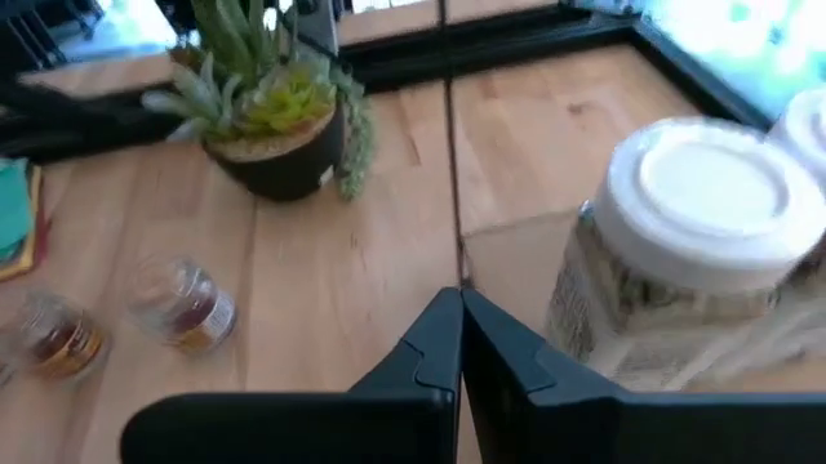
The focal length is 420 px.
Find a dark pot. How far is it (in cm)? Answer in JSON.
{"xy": [282, 178], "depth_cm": 29.0}
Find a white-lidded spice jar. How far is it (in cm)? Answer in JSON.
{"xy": [701, 224], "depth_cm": 8.8}
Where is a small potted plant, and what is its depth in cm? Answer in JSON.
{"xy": [267, 101], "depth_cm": 26.4}
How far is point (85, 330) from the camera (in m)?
0.245
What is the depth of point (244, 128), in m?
0.265
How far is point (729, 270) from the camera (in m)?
0.089
